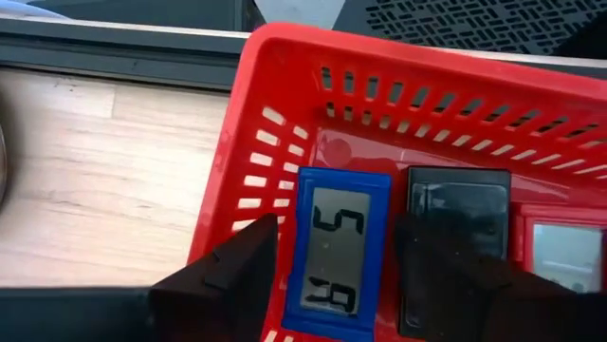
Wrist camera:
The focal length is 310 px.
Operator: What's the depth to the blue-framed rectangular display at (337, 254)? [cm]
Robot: Close to 10.3 cm.
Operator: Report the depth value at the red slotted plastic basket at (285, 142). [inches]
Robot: That's 4.6 in.
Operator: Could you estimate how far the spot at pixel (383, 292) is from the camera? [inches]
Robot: Approximately 5.0 in.
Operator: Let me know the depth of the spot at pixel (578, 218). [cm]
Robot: Looks like 10.7 cm.
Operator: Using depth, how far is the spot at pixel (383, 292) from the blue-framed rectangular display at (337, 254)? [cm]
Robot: ~3.9 cm
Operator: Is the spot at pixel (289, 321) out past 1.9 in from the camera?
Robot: Yep
